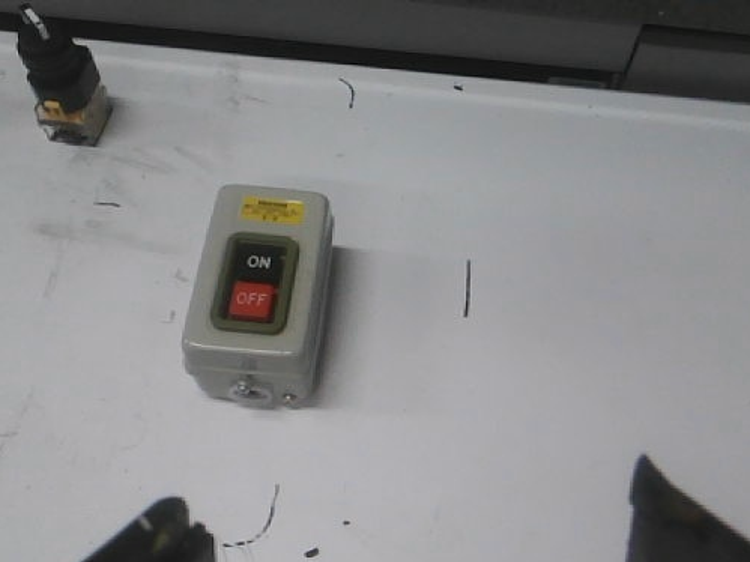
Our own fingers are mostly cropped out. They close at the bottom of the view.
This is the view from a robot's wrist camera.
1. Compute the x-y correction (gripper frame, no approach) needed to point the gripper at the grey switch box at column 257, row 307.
Left by 6.8 cm, down by 2.9 cm.
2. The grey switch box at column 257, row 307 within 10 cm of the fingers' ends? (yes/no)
No.
